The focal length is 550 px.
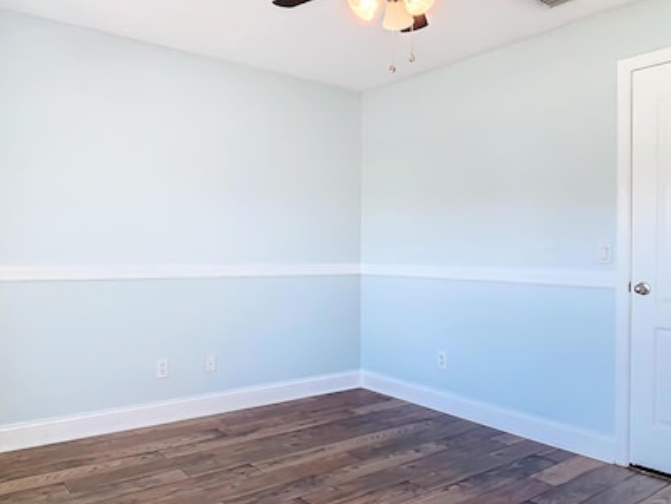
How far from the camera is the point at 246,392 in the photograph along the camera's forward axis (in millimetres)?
4123

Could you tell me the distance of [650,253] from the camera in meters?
2.90

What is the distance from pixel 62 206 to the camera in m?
3.44

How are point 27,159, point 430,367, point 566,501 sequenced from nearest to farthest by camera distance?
point 566,501 → point 27,159 → point 430,367

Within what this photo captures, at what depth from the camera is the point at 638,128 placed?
2.95m

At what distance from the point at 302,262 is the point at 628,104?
255 cm

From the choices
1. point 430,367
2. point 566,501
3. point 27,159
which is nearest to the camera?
point 566,501

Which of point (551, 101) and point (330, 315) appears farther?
point (330, 315)

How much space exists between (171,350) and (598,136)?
3.05 metres

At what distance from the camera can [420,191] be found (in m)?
4.25

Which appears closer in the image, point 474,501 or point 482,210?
point 474,501

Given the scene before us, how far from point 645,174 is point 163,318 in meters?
3.11

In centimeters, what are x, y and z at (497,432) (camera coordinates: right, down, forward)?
(107, 118, 354)

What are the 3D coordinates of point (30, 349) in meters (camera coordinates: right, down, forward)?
(-1.80, 0.58, 3.33)

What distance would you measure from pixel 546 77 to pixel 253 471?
2.88m

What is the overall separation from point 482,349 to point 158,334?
223cm

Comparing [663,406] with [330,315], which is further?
[330,315]

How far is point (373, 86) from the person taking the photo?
182 inches

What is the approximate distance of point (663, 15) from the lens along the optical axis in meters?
2.85

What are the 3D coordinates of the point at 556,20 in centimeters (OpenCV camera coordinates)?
(129, -135, 320)

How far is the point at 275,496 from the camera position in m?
2.64

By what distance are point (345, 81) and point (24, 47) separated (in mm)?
2244

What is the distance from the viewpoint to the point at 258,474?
2.91 metres
